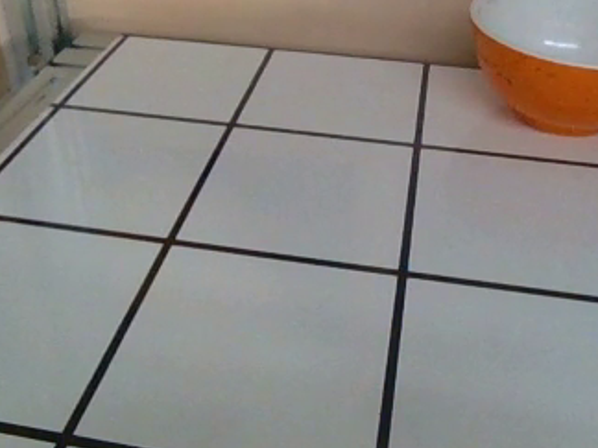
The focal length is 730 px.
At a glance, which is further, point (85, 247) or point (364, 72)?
point (364, 72)

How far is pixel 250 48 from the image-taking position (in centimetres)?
46.9

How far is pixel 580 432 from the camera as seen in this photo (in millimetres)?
241

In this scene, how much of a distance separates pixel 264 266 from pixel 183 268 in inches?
1.30

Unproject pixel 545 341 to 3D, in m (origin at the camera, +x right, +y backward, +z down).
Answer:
(0.091, -0.272, 0.043)

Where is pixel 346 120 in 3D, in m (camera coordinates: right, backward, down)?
(0.026, -0.396, -0.057)

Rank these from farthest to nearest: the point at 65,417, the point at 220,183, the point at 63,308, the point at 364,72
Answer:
the point at 364,72
the point at 220,183
the point at 63,308
the point at 65,417

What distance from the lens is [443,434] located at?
0.786ft

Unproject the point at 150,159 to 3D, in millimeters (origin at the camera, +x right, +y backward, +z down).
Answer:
(-74, -365, -33)

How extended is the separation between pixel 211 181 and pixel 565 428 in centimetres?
19.0

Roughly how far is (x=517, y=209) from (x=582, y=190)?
0.04m

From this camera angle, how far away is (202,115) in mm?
401

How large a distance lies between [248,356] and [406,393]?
57mm

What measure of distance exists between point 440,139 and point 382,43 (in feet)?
0.42

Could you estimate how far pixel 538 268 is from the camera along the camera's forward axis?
0.30 meters

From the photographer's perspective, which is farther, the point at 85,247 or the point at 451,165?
the point at 451,165

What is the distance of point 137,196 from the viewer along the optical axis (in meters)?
0.34

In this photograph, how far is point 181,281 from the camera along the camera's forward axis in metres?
0.29

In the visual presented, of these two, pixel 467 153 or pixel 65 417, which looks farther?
pixel 467 153

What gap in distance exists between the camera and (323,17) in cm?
48.3

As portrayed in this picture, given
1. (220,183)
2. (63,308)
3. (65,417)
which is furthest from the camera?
(220,183)

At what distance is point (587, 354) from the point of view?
0.27 m

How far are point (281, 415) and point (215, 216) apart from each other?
0.11 metres
